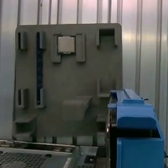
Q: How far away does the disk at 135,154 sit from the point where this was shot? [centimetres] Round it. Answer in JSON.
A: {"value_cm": 11}
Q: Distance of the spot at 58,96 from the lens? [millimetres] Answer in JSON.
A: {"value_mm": 481}
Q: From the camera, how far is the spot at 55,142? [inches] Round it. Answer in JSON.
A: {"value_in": 20}
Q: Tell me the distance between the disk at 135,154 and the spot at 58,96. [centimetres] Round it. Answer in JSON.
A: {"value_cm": 38}
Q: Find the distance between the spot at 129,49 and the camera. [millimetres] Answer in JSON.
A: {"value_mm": 469}
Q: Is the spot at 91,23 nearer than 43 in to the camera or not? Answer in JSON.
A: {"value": true}
